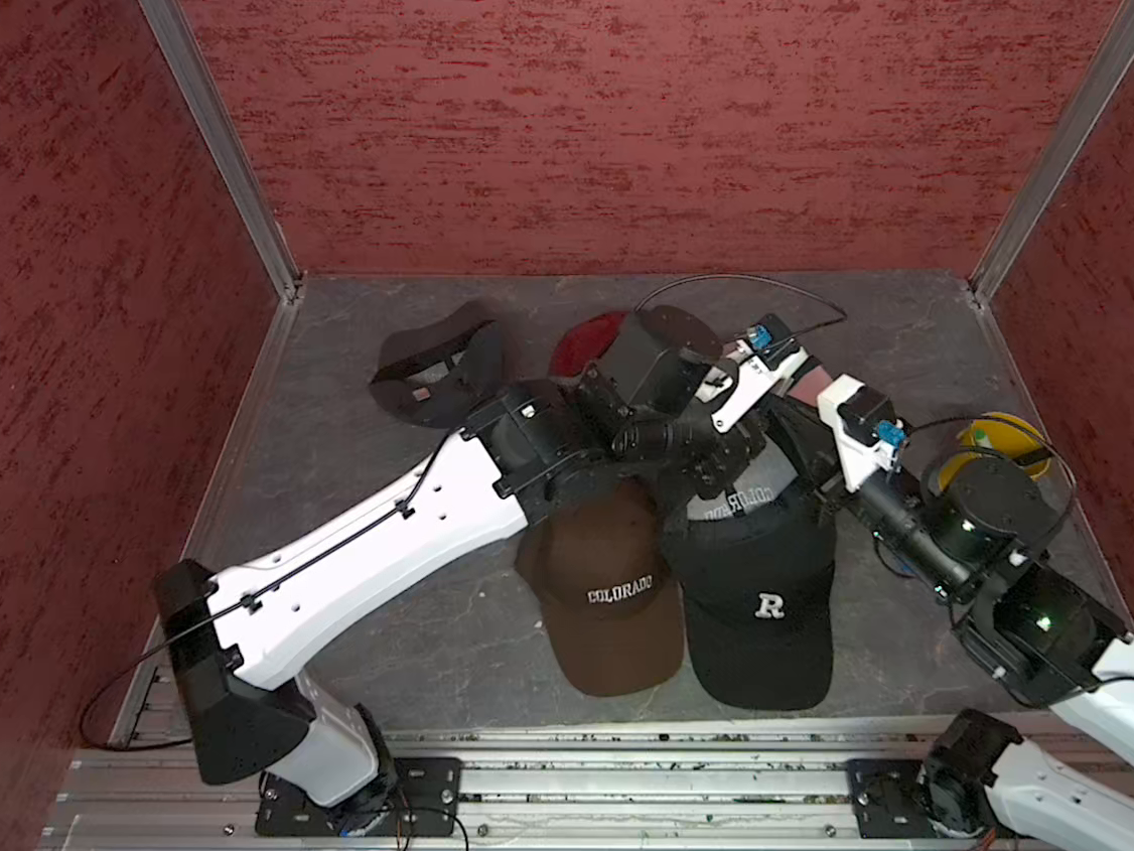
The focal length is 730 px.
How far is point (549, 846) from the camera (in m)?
0.735
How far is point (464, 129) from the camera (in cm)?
103.8
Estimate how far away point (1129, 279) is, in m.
0.943
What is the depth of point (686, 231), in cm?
118.4
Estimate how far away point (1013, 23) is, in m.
0.924
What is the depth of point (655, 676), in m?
0.831
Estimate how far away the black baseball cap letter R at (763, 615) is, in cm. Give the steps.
Real size ≈ 18.0 cm
Opposite edges: (689, 615), (837, 615)
Apparent size = 837 - 689 = 148 px
Depth = focal length × real size / apparent size = 730 × 18.0 / 148 = 88.8 cm
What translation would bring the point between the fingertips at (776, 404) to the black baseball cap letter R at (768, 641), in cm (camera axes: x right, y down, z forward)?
3.6, 29.0, 19.1
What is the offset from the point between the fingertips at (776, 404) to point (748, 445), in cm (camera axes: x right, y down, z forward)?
-4.5, 2.4, -9.7
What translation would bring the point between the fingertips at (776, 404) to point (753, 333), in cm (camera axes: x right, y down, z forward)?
-4.7, -6.1, -12.7
